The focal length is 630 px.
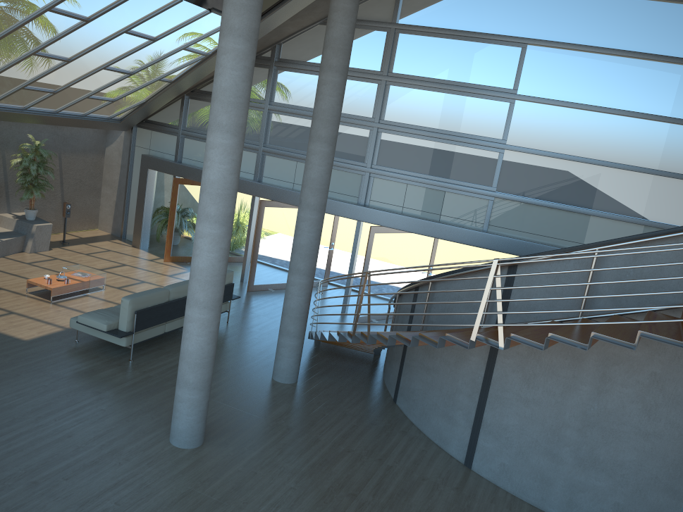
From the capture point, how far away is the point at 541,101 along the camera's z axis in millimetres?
11011

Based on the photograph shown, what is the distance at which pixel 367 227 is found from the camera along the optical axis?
81.3ft

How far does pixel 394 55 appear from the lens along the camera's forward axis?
1184 centimetres

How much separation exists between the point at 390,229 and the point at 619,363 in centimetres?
649

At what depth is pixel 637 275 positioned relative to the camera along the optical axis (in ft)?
20.2

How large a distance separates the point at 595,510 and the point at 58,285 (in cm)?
893

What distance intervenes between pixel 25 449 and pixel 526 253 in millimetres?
8391

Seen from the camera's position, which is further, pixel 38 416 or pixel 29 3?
pixel 29 3

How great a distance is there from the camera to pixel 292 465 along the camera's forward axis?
694 centimetres

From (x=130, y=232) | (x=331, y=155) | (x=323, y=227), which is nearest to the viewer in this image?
(x=331, y=155)

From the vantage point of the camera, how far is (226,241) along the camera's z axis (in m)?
6.53

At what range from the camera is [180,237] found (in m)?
14.6

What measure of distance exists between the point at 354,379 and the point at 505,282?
3412mm

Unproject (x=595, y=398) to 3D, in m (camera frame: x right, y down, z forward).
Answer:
(2.63, 1.47, 6.46)

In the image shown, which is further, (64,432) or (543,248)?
(543,248)

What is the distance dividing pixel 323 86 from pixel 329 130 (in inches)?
22.4

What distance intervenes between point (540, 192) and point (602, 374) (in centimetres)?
551

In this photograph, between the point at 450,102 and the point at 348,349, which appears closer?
the point at 348,349

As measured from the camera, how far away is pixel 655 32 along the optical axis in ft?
34.3

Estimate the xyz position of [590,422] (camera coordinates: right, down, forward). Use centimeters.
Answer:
(259, 173, 651)

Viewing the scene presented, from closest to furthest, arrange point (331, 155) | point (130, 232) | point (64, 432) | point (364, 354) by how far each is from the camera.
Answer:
point (64, 432)
point (331, 155)
point (364, 354)
point (130, 232)

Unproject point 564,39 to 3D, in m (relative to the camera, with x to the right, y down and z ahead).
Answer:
(3.89, -3.76, 10.83)

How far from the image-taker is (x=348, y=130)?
40.8ft
